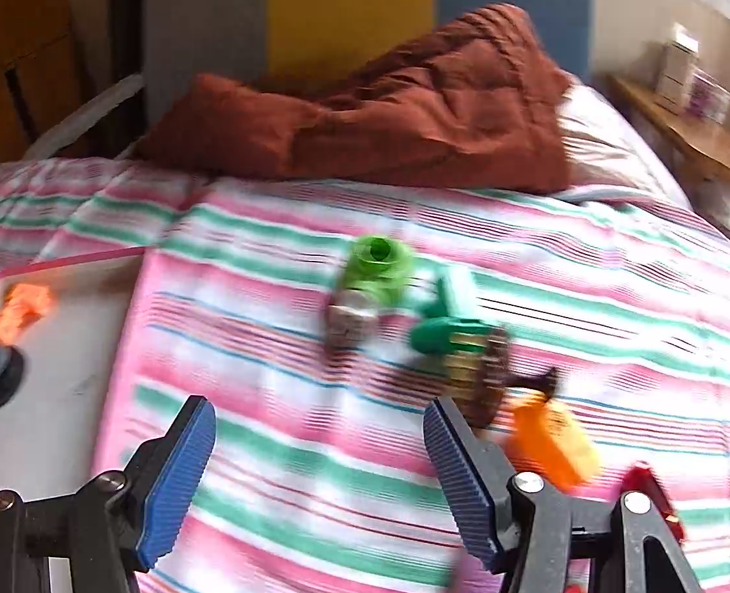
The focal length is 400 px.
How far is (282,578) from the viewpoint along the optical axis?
0.540 ft

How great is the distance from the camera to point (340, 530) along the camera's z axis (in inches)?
7.34

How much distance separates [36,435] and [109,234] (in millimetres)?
220

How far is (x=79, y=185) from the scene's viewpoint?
0.404 m

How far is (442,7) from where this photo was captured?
2.216ft

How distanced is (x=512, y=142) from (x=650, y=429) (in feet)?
1.008

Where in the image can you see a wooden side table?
(718, 146)

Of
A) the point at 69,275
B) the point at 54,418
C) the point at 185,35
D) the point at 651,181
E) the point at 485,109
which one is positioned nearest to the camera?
the point at 54,418

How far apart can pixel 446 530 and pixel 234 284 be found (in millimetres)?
231

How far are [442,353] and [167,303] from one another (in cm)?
20.5

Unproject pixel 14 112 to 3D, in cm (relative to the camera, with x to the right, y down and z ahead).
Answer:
(-107.7, -58.9, 78.9)

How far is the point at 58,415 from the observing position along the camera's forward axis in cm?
20.4

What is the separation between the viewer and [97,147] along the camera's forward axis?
0.891 metres

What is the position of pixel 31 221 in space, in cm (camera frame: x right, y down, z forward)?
(-41.1, -9.5, 36.3)

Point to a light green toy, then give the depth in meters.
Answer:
[370,273], 0.271 meters

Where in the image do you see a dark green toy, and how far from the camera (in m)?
(448, 321), 0.246 m

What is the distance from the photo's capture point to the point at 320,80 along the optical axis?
0.814 meters

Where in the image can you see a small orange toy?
[25, 312]

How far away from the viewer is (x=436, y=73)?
439 millimetres

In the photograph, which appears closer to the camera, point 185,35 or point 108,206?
point 108,206

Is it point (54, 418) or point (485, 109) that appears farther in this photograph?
point (485, 109)
